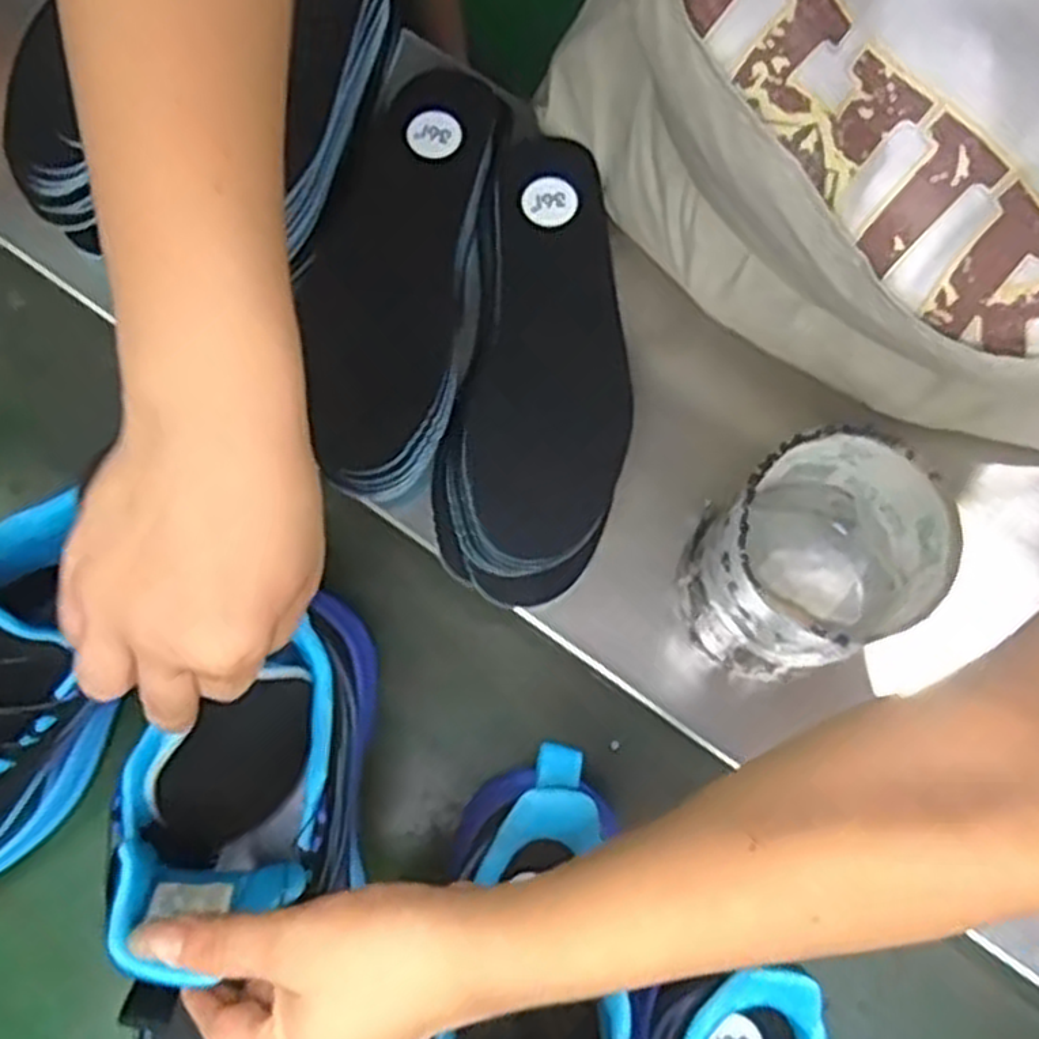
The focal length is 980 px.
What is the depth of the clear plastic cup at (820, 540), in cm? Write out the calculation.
Endpoints: (712, 662), (927, 470)
True size ≈ 12.1 cm
Apparent size = sqrt((927 - 712)^2 + (662 - 470)^2) = 288 px
Distance from the camera = focal length * true size / apparent size = 980 * 12.1 / 288 = 41.2 cm
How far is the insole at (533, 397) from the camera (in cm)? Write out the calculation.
Endpoints: (587, 150), (500, 605)
True size ≈ 22.7 cm
Apparent size = sqrt((587 - 500)^2 + (605 - 150)^2) = 463 px
Distance from the camera = focal length * true size / apparent size = 980 * 22.7 / 463 = 48.0 cm
